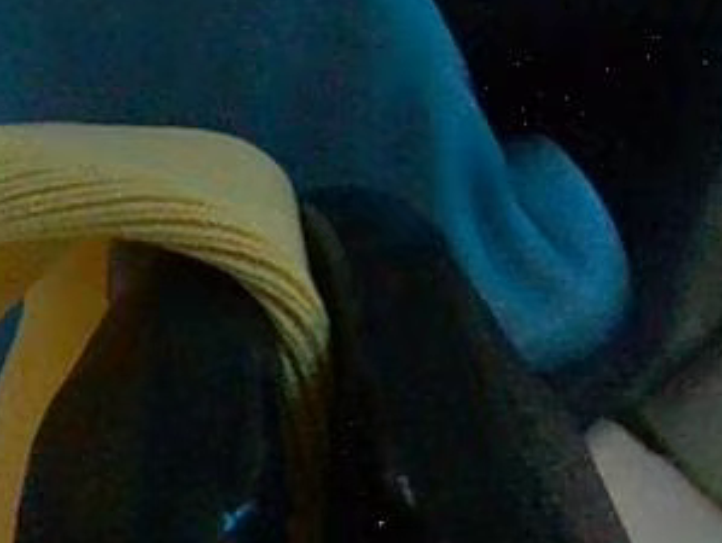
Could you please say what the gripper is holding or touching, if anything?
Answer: Apparently the yellow cloth, though it's too dark to be certain.
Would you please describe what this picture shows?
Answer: This dim, blurry close-up shows a ribbed yellow cloth-like item and a soft-looking blue item around dark, smooth shapes, with a pale surface at the lower right.
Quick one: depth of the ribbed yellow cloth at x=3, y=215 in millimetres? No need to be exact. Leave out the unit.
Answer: 72
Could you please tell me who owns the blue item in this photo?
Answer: I'm sorry, but the photo can't show who owns the blue item.
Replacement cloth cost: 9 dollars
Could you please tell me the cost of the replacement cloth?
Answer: 9 dollars
